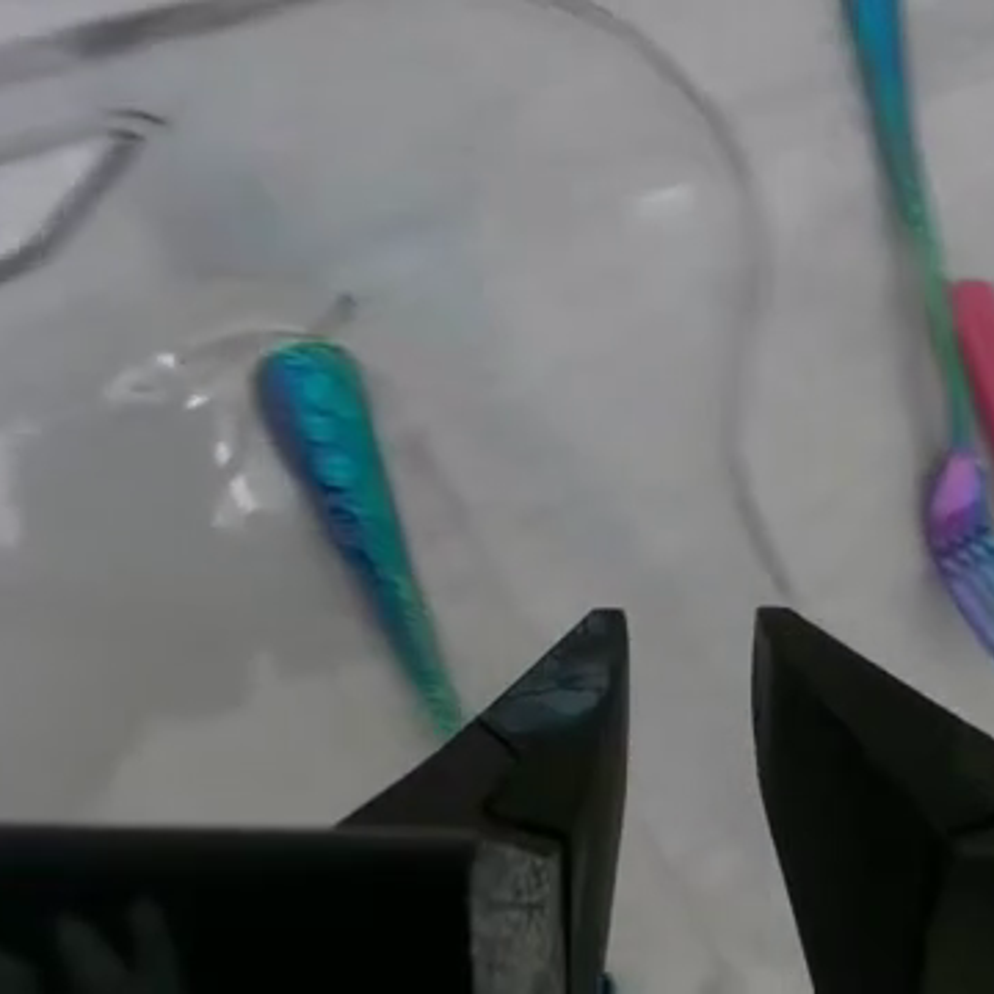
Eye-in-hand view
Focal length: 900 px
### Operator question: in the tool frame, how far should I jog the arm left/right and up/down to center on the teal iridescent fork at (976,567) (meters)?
Move the gripper 0.095 m right and 0.046 m down.

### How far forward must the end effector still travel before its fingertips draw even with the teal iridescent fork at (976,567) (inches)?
It's 5.3 in.

